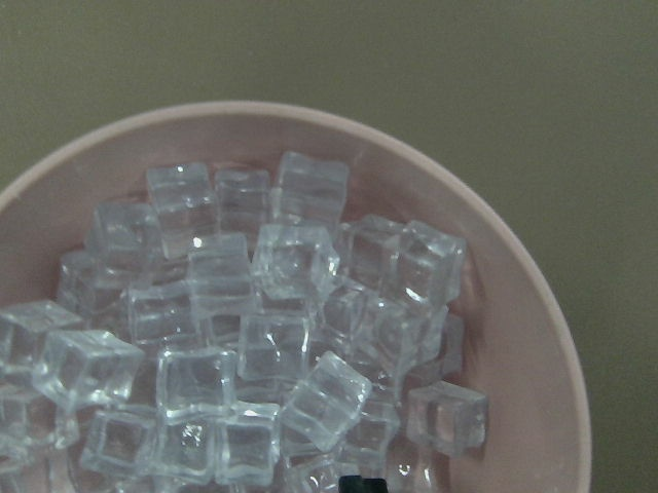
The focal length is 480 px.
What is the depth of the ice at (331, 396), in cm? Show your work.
Physical span ≈ 3.0 cm
Edge pixels: (303, 433), (353, 369)
Span in the image = sqrt((353 - 303)^2 + (433 - 369)^2) = 81 px
Distance from the camera = focal length * physical span / span in the image = 480 * 3.0 / 81 = 17.8 cm
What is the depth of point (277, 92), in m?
0.231
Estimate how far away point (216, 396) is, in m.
0.170
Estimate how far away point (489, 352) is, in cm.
17.7
